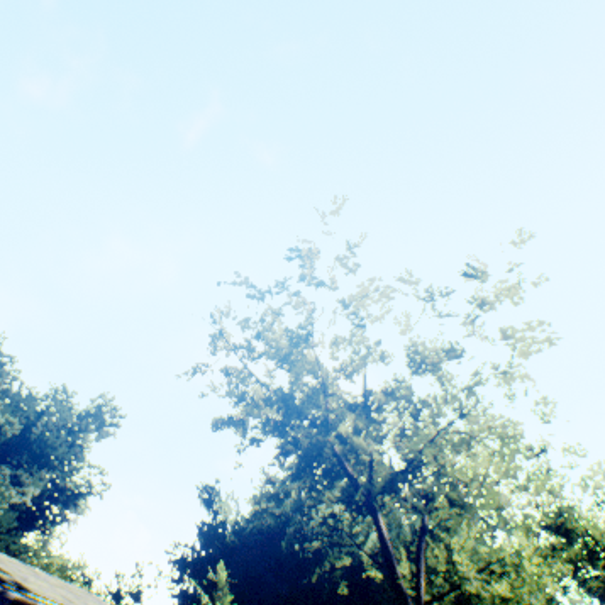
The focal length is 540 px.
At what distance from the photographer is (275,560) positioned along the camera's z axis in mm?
67285

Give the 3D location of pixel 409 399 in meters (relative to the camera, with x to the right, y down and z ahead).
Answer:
(3.81, 3.62, 21.85)

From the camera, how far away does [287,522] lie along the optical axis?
234 feet

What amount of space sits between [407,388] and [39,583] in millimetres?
20115

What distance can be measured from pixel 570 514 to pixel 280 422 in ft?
99.2

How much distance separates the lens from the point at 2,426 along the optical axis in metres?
42.3

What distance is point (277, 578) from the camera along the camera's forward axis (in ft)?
224

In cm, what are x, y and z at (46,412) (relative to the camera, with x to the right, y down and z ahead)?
(-2554, 1101, 5145)

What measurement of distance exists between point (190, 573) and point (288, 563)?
1817 centimetres

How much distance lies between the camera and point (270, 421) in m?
27.7

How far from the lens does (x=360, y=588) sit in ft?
224

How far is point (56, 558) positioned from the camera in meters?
56.4

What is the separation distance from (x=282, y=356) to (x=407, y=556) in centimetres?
5525

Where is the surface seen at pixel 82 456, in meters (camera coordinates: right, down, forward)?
(-19.36, 13.43, 45.90)

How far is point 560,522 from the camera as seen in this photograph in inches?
1780

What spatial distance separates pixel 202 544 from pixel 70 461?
125ft

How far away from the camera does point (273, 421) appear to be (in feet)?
84.9
